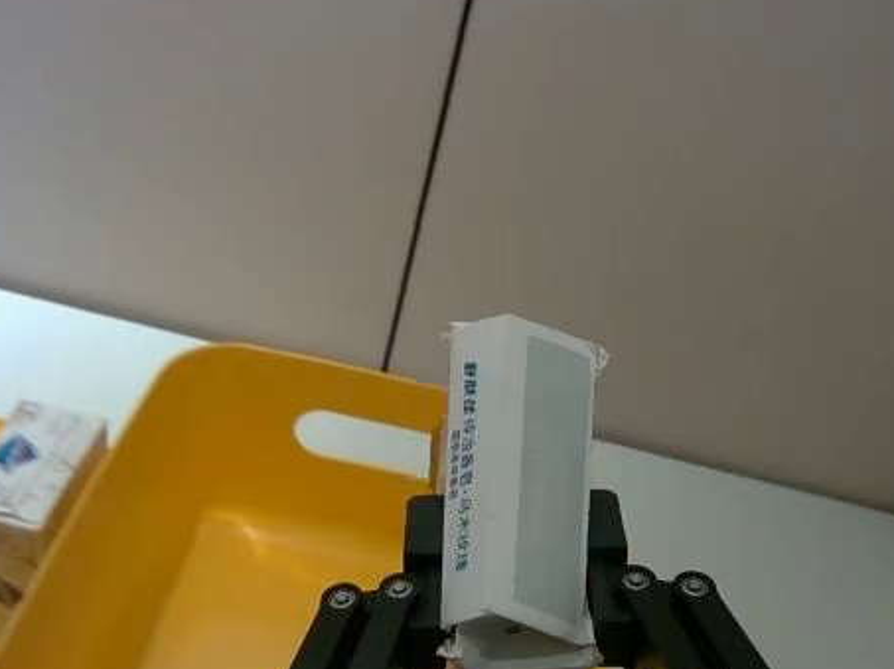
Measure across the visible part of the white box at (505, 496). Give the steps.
True size ~ 2.9 cm
Endpoints: (445, 495), (589, 499)
Size in pixels = sqrt((589 - 445)**2 + (499 - 495)**2) = 144 px
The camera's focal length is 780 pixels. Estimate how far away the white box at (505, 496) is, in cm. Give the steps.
Depth = focal length * true size / size in pixels = 780 * 2.9 / 144 = 15.7 cm
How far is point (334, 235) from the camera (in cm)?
46.1
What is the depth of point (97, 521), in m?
0.290
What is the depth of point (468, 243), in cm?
45.5
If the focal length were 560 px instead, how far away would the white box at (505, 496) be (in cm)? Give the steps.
Depth = focal length * true size / size in pixels = 560 * 2.9 / 144 = 11.3 cm
